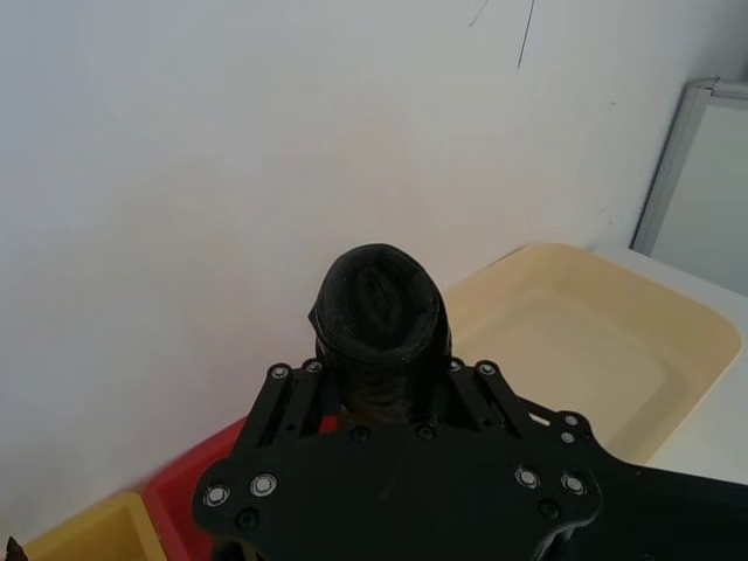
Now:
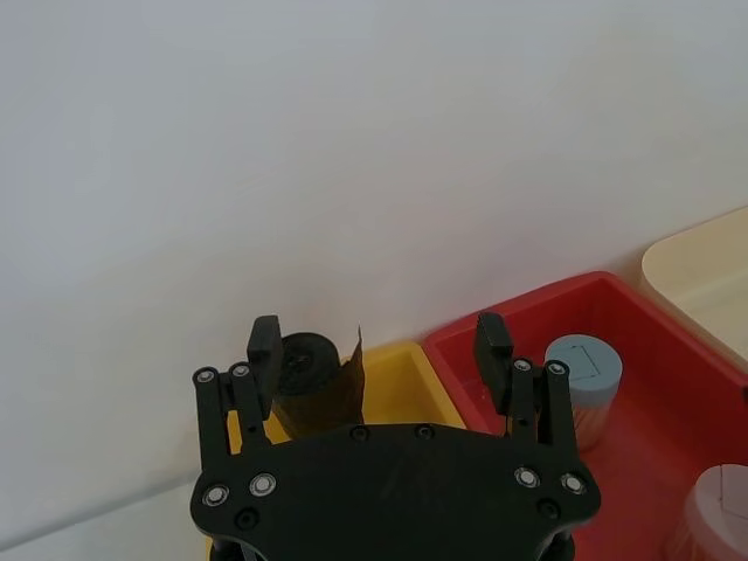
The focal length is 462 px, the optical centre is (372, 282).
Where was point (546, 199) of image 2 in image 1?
[258, 328]
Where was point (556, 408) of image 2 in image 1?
on the gripper
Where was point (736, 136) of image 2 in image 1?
[427, 248]
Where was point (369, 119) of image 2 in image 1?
[16, 295]
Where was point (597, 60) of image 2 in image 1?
[282, 208]
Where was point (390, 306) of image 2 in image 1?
[92, 467]
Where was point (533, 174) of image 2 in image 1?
[238, 310]
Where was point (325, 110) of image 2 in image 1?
out of view
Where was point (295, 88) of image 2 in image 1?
out of view
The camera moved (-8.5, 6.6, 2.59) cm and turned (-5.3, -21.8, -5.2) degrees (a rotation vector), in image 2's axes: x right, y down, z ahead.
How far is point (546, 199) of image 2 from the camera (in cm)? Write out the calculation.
In image 1: (258, 328)
Lens distortion: small
Without the rotation = (258, 328) rotated by (5.3, 21.8, 5.2) degrees = (435, 282)
Parallax in x = 435 - 546 = -111 px
Pixels from centre = 435 - 372 = 63 px
Depth = (focal length * move right - pixels from centre * move ahead) / parallax = (462 * (-8.5) - 63 * 2.59) / (-111) = (-3927 - 163.17) / (-111) = -4090.17 / (-111) = 36.8 cm
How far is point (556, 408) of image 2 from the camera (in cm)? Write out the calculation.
In image 1: it moves with the camera, so can't triangulate
Depth by eye: about 14.1 cm
